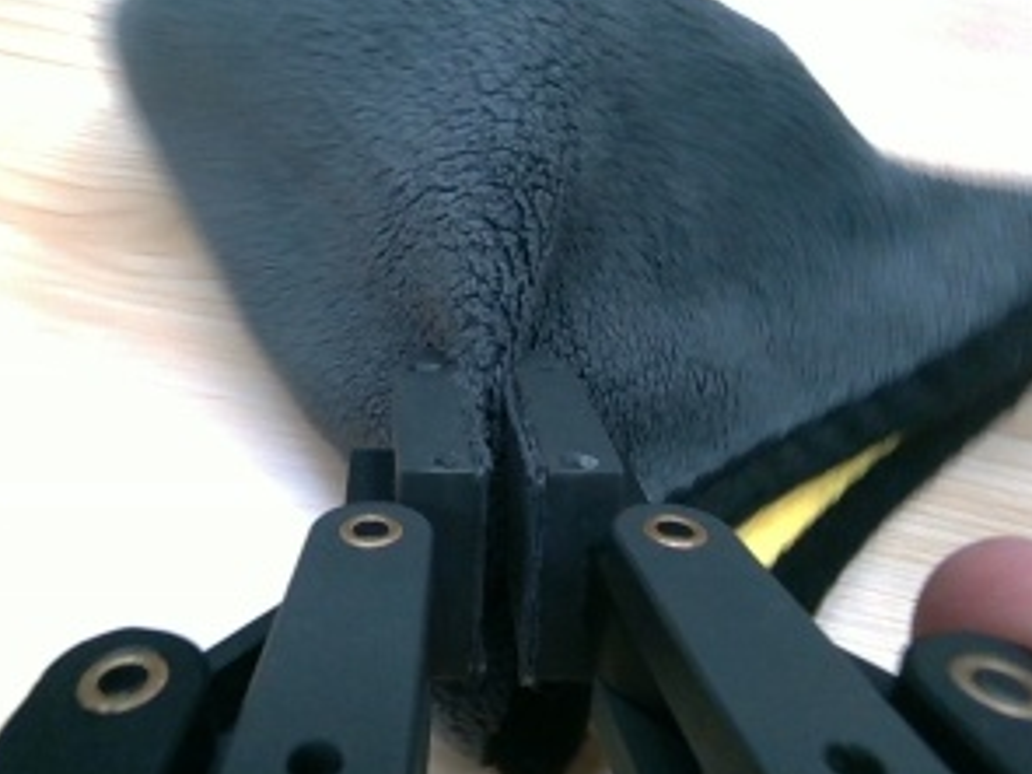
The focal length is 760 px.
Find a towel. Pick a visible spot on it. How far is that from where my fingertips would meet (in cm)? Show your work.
Where the fingertips would meet: pixel (474, 408), depth: about 11.2 cm
Towel: pixel (512, 162), depth: about 13.7 cm
Ahead = object depth - fingertip depth = 13.7 - 11.2 = 2.5 cm
Right of the fingertips: about 0.9 cm
Down from the fingertips: about -4.3 cm
Distance = sqrt(ahead^2 + right^2 + down^2) = sqrt(2.5^2 + 0.9^2 + (-4.3)^2) = 5.1 cm
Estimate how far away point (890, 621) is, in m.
0.122
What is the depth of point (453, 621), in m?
0.081
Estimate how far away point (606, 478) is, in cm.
7.9
